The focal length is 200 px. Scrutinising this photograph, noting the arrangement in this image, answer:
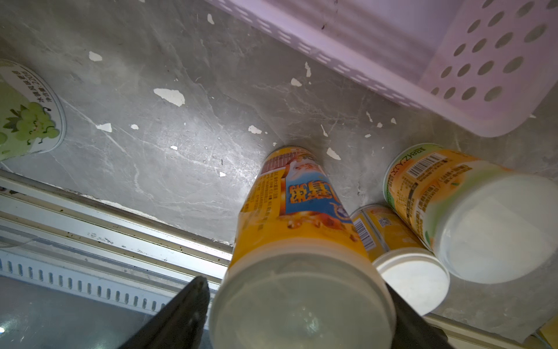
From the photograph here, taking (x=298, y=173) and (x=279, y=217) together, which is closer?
(x=279, y=217)

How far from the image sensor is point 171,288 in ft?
0.809

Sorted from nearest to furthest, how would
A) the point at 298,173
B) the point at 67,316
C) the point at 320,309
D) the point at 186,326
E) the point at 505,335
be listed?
the point at 320,309
the point at 186,326
the point at 298,173
the point at 67,316
the point at 505,335

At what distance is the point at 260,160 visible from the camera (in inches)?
7.77

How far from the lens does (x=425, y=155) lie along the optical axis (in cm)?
17.2

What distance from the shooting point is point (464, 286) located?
0.259 meters

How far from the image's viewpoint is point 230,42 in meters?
0.162

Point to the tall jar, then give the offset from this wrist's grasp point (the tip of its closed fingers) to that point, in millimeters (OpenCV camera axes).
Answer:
[289,208], offset (2, -37, -6)

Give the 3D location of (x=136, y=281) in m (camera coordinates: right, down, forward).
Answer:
(-0.184, 0.124, 0.243)

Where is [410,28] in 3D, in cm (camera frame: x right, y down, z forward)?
(10.2, -11.1, 15.9)

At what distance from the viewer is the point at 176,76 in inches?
6.72

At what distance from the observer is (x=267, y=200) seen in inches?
4.05

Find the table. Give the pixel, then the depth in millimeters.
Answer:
[196,99], 177 millimeters

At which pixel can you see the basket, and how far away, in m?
[470, 63], 0.138 m

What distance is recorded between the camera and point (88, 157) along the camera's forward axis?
0.638ft

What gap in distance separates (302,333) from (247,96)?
6.51 inches

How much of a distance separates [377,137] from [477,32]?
93 mm

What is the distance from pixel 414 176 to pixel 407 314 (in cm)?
12.5

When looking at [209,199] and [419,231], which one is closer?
[419,231]

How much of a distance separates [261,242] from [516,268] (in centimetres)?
18.1
